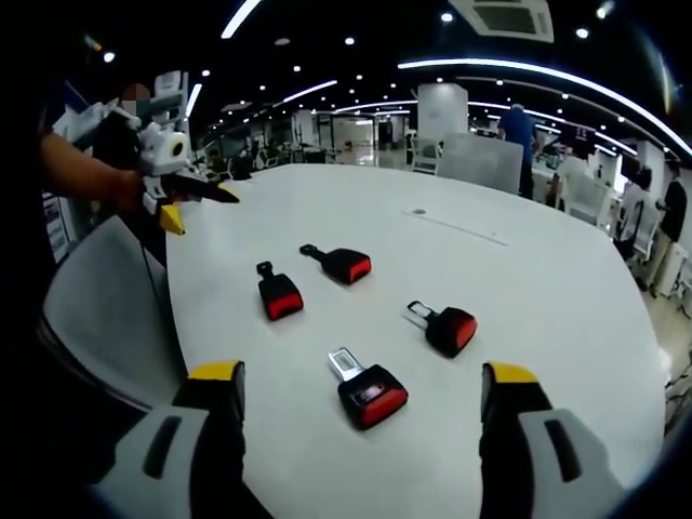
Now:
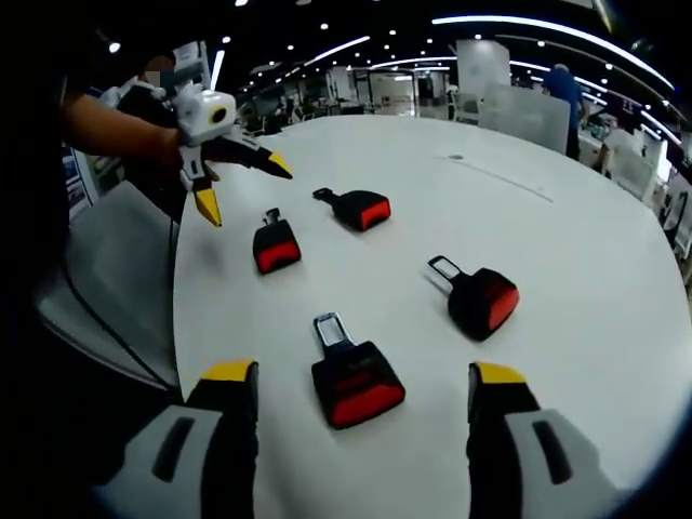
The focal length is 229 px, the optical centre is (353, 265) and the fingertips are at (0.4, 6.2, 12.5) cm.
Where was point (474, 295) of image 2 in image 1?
[444, 327]
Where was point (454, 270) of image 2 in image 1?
[427, 311]
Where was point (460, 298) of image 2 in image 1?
[434, 330]
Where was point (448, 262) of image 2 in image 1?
[421, 305]
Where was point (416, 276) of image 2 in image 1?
[398, 317]
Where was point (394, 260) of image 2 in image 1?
[379, 306]
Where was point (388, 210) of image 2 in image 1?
[369, 266]
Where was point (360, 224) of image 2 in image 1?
[348, 278]
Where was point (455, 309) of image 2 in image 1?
[431, 338]
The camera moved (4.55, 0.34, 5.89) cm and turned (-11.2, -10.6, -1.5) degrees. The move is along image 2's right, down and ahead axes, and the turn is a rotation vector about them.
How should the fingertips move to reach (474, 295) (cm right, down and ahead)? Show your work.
Match in image 1: (444, 327)
Lens distortion: too large to triangulate
Depth by eye ≈ 15.2 cm
Right of the camera ≈ 8.9 cm
Down from the camera ≈ 2.3 cm
Offset = (right, down, depth) - fingertips = (8.9, 2.3, 15.2) - (0.4, 6.2, 12.5) = (8.5, -3.9, 2.7) cm
Between the fingers? no
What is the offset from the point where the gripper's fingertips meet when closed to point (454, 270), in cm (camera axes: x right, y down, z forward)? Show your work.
Match in image 1: (427, 311)
Lens distortion: too large to triangulate
Depth by eye ≈ 19.9 cm
Right of the camera ≈ 9.4 cm
Down from the camera ≈ 0.5 cm
Offset = (right, down, depth) - fingertips = (9.4, 0.5, 19.9) - (0.4, 6.2, 12.5) = (9.0, -5.7, 7.4) cm
Between the fingers? no
